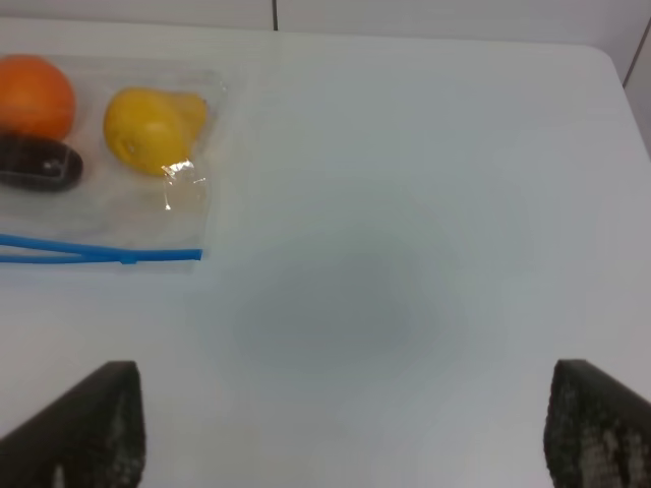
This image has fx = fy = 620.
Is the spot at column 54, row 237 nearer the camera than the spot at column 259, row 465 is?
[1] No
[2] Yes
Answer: 1
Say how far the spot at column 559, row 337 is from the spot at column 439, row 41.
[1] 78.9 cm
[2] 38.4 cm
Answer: 2
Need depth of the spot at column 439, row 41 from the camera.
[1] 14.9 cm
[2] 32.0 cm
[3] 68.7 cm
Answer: 3
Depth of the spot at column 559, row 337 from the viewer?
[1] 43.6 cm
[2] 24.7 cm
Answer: 1
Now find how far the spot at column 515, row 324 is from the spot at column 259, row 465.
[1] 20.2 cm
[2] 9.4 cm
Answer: 1
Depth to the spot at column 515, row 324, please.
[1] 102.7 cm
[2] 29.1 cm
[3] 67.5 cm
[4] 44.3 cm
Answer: 4
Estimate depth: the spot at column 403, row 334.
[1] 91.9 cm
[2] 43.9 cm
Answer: 2
